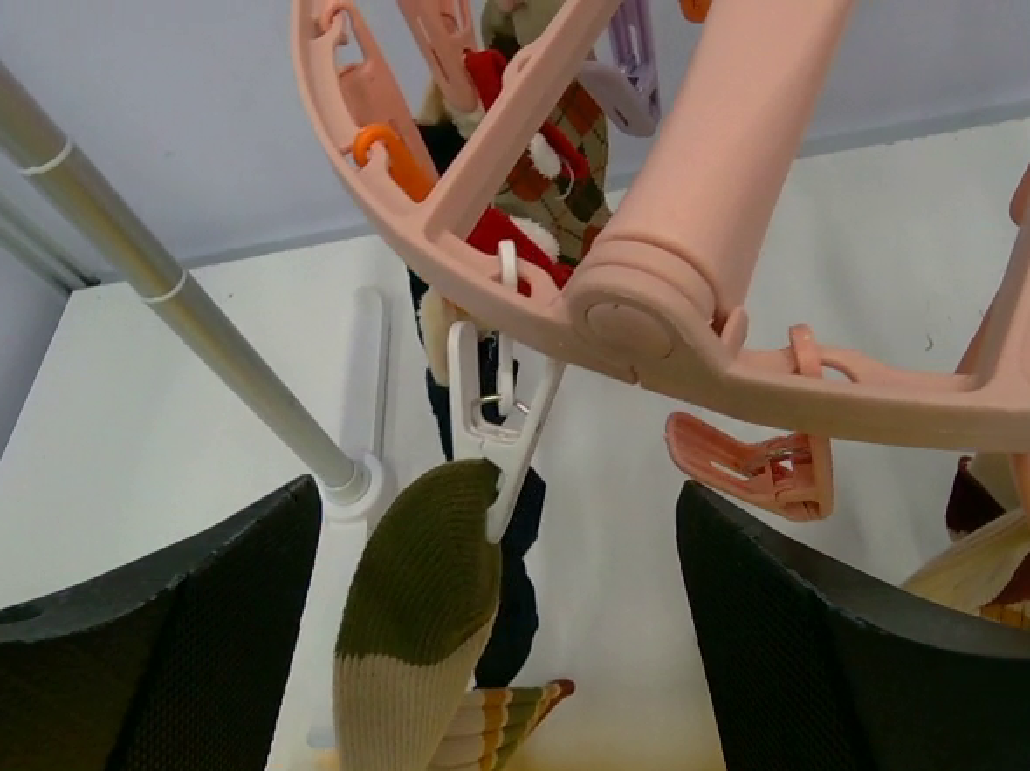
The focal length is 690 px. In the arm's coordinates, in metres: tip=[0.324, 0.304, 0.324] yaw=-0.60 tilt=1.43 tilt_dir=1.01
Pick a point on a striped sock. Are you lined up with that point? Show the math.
Striped sock: pixel (423, 600)
Where the gripper would land if it went straight down: (655, 712)
Offset right in the picture: about -0.033 m
Offset up in the picture: about -0.009 m (measured parallel to the ground, though from here the point appears above the landing spot)
Picture right, in the arm's axes = (cos(yaw), sin(yaw)) = (cos(-0.60), sin(-0.60)) = (0.825, -0.565)
Picture up, in the arm's axes = (-sin(yaw), cos(yaw)) = (0.565, 0.825)
Move = offset right * picture right + offset up * picture up = -0.033 * (0.825, -0.565) + (-0.009) * (0.565, 0.825) = (-0.032, 0.011) m
New position = tip + move = (0.324, 0.304) + (-0.032, 0.011) = (0.292, 0.315) m
Length of the move = sqrt((-0.032)^2 + 0.011^2) = 0.034 m
Lined up (within 0.02 m)? 0.034 >= 0.02, so no
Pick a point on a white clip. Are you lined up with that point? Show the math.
White clip: pixel (508, 449)
Where the gripper would land if it went straight down: (655, 712)
Offset right in the picture: about -0.004 m
Offset up in the picture: about 0.025 m
Picture right, in the arm's axes = (cos(yaw), sin(yaw)) = (cos(-0.60), sin(-0.60)) = (0.825, -0.565)
Picture up, in the arm's axes = (-sin(yaw), cos(yaw)) = (0.565, 0.825)
Move = offset right * picture right + offset up * picture up = -0.004 * (0.825, -0.565) + 0.025 * (0.565, 0.825) = (0.011, 0.023) m
New position = tip + move = (0.324, 0.304) + (0.011, 0.023) = (0.335, 0.327) m
Length of the move = sqrt(0.011^2 + 0.023^2) = 0.025 m
Lined up (within 0.02 m)? 0.025 >= 0.02, so no
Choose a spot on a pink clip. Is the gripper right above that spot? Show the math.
Pink clip: pixel (442, 30)
Where the gripper would land if it went straight down: (655, 712)
Offset right in the picture: about -0.022 m
Offset up in the picture: about 0.188 m
Picture right, in the arm's axes = (cos(yaw), sin(yaw)) = (cos(-0.60), sin(-0.60)) = (0.825, -0.565)
Picture up, in the arm's axes = (-sin(yaw), cos(yaw)) = (0.565, 0.825)
Move = offset right * picture right + offset up * picture up = -0.022 * (0.825, -0.565) + 0.188 * (0.565, 0.825) = (0.088, 0.168) m
New position = tip + move = (0.324, 0.304) + (0.088, 0.168) = (0.412, 0.472) m
Length of the move = sqrt(0.088^2 + 0.168^2) = 0.190 m
Lined up (within 0.02 m)? 0.190 >= 0.02, so no
